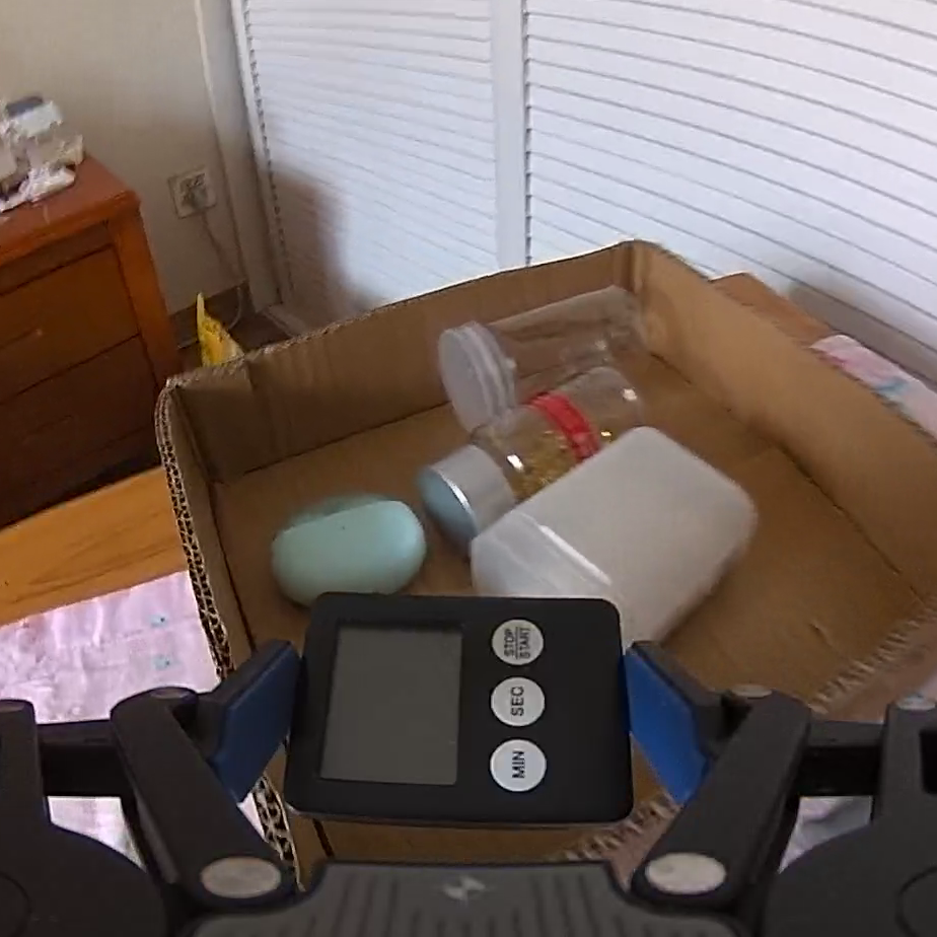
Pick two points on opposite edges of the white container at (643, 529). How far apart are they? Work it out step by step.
True span ≈ 6.3 cm
Edges: (553, 483), (685, 615)
Span in the image = √((685 − 553)² + (615 − 483)²) = 187 px
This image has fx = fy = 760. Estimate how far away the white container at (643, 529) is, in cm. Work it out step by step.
Depth = focal length × true span / span in the image = 760 × 6.3 / 187 = 25.6 cm
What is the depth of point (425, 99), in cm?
86.0
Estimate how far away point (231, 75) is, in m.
1.217
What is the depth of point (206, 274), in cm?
144.7
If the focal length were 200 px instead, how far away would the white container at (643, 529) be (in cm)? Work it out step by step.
Depth = focal length × true span / span in the image = 200 × 6.3 / 187 = 6.7 cm
